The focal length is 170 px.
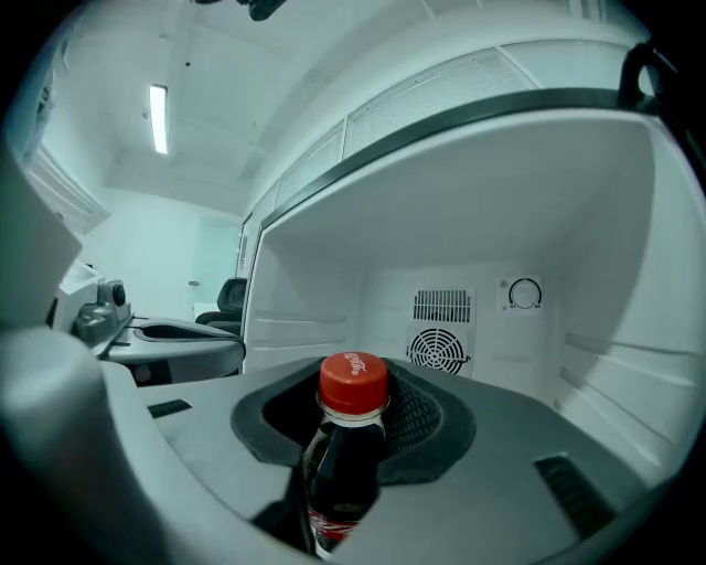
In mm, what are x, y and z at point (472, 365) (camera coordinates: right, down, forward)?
(167, 126, 189)

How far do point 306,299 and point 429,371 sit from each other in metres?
0.22

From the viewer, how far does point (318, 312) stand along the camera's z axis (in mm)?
276

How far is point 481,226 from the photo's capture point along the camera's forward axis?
0.396 feet

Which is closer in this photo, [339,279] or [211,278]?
[339,279]

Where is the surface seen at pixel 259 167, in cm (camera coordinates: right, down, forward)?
(-179.8, -209.2, 261.3)

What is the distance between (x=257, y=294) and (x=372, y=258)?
17.5 cm

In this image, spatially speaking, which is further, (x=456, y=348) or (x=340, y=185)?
(x=456, y=348)

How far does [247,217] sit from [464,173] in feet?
11.60

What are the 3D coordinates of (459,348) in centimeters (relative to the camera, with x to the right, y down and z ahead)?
(15.1, 10.3, 20.4)

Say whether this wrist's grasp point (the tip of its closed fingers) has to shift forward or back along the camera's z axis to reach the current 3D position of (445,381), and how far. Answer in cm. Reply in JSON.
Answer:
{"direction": "back", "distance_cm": 4.7}

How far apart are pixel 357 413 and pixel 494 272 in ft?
0.80

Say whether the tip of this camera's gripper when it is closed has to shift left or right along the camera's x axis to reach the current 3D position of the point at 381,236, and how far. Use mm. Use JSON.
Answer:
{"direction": "right", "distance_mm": 36}

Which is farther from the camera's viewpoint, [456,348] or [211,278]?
[211,278]

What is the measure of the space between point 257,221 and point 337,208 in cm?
248.2

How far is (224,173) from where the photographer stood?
2546mm

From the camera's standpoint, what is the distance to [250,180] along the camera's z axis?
2.93 meters

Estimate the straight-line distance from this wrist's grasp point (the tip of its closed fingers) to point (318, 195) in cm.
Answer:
12.5

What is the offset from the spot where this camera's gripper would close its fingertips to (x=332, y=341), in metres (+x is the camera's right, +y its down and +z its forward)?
(-0.032, 0.069, 0.191)

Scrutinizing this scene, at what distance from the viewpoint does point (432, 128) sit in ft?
0.22

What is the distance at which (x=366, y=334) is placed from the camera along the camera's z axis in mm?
316

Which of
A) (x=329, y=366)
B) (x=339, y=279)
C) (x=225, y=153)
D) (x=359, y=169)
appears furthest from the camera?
(x=225, y=153)

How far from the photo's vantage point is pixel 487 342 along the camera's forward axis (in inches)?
7.23

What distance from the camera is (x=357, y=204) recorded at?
127 millimetres

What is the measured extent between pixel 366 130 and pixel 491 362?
120.4 centimetres

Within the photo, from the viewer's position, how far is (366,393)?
6.5cm

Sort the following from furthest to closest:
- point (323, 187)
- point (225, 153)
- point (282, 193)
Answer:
point (225, 153) → point (282, 193) → point (323, 187)
